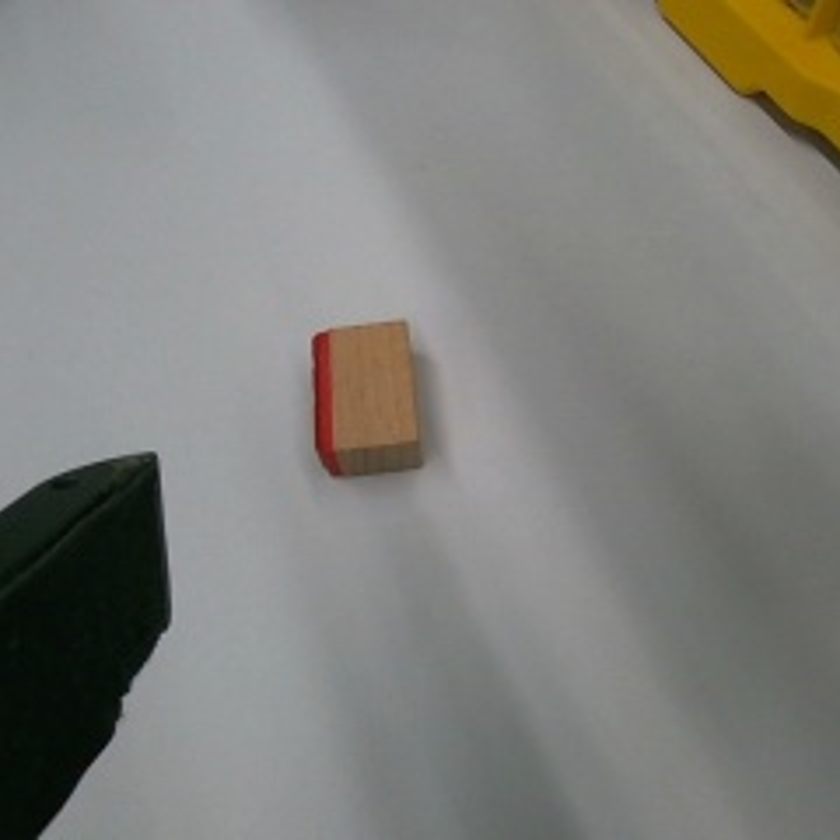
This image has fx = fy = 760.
What's the wooden block's width?
1: 0.5 inches
2: 0.9 inches
2: 0.9 inches
In the real world, how long is the wooden block?
1: 5.9 inches
2: 2.9 inches
3: 1.4 inches
3: 1.4 inches
please estimate depth for the wooden block
1: 7.5 inches
2: 11.3 inches
3: 16.9 inches
1: 7.5 inches
